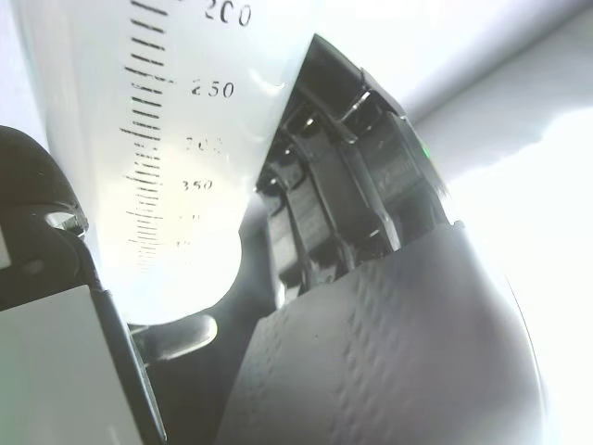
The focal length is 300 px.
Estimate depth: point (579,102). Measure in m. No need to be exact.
0.27 m from the camera.
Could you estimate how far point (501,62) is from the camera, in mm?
Roughly 312 mm.
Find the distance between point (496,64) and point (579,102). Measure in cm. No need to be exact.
The distance is about 9 cm.
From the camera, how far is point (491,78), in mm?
It's 318 mm away.
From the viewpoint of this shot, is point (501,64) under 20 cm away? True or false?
False
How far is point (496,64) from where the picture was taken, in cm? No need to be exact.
Estimated at 31 cm.
